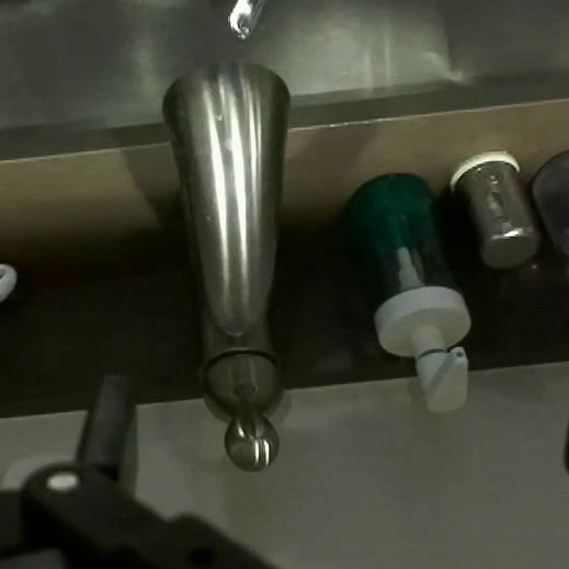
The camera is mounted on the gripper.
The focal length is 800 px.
If the small metal cylinder near <487, 183> is the target, which direction of camera turn would correct the aim, right or left?
[A] left [B] right

B

Should someone behind the camera, looking the same way, grab the small metal cylinder near <487, 183> with their right or left hand if they want to reach across their body?
[A] right [B] left

B

